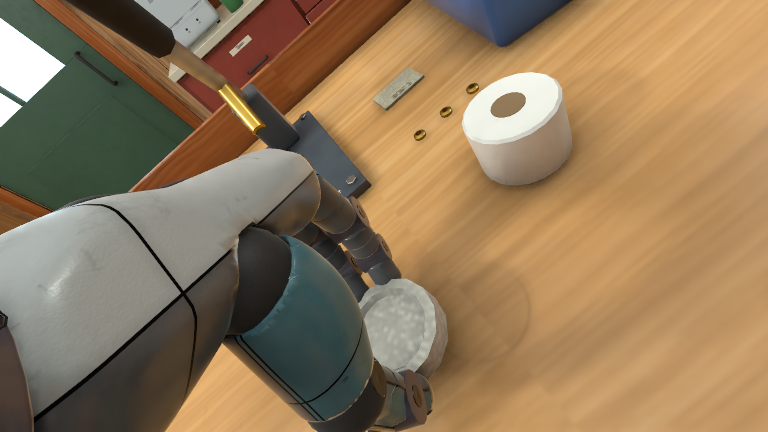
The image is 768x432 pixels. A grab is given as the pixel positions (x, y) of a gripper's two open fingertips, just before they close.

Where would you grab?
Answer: [[462, 158], [583, 111]]

